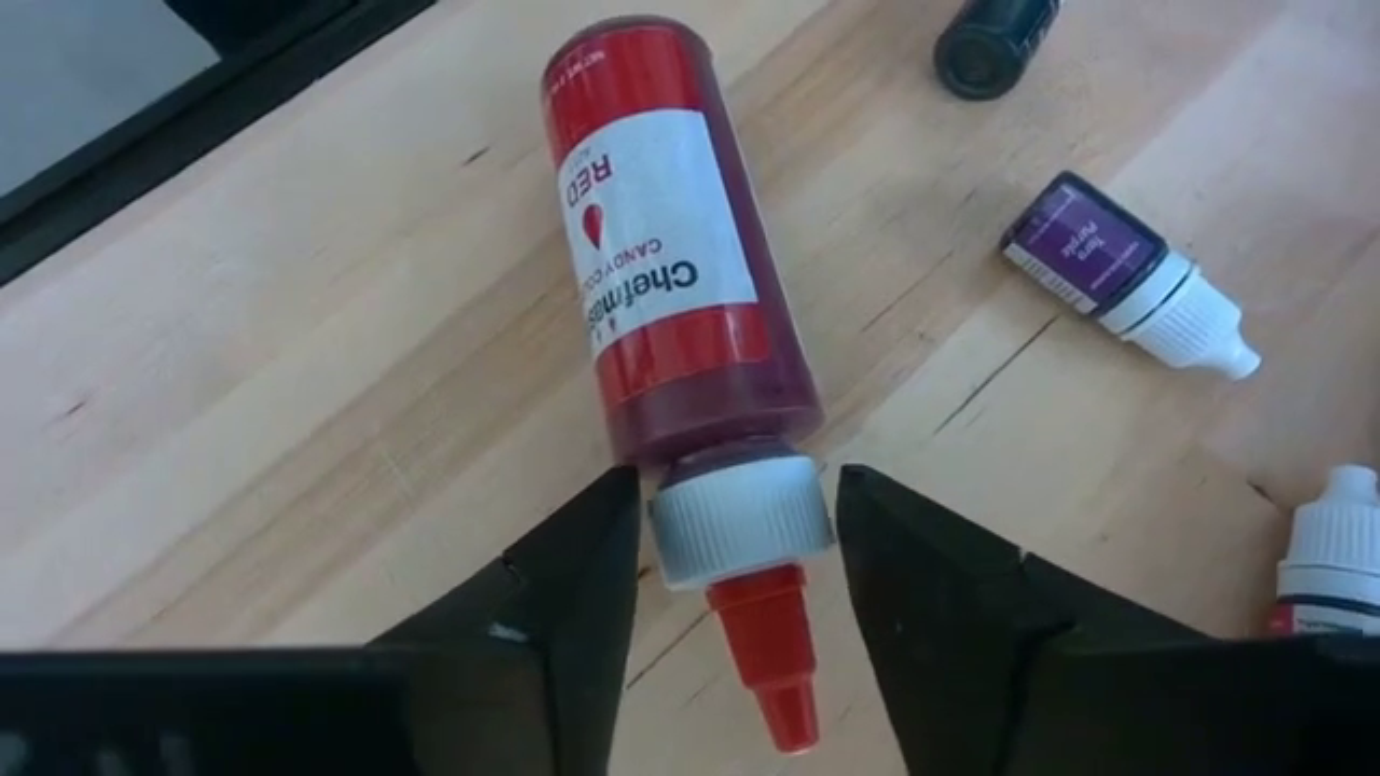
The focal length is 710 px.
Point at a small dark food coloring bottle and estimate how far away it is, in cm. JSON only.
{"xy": [1074, 240], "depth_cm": 12.8}
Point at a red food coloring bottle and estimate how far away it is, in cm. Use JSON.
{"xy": [701, 369], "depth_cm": 10.4}
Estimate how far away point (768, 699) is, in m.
0.10
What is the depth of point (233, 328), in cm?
14.2
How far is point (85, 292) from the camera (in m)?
0.14
